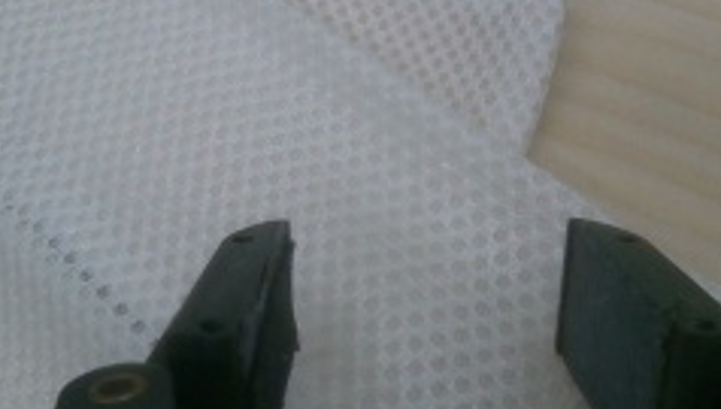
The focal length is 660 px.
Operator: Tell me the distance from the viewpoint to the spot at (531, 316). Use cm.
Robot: Roughly 11.2 cm from the viewpoint.
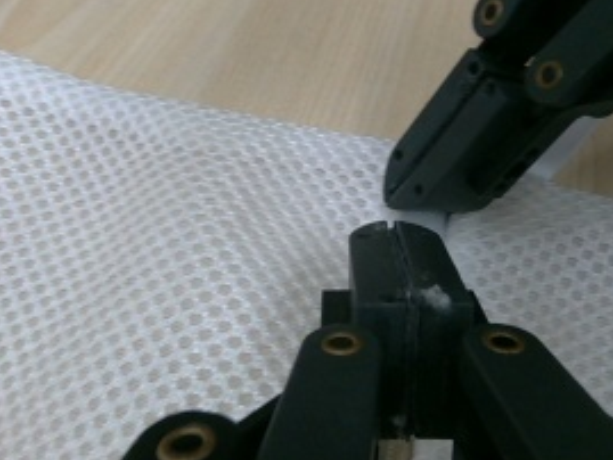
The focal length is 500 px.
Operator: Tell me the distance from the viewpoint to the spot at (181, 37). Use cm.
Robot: Roughly 16.6 cm from the viewpoint.
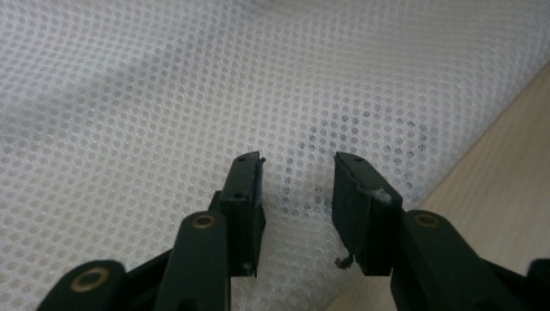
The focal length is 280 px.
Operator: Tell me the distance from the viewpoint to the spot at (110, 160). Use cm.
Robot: Roughly 12.9 cm from the viewpoint.
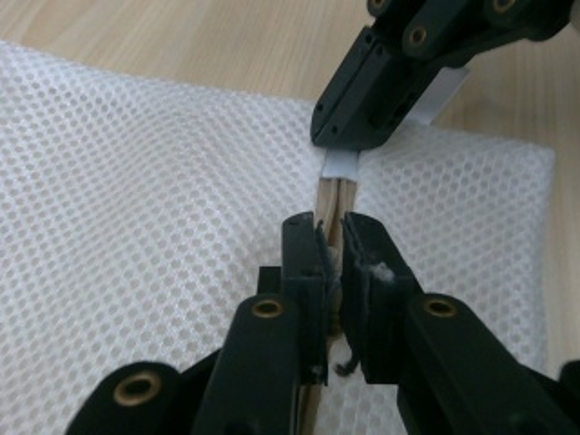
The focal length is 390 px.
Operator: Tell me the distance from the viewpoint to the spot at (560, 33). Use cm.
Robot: Roughly 18.6 cm from the viewpoint.
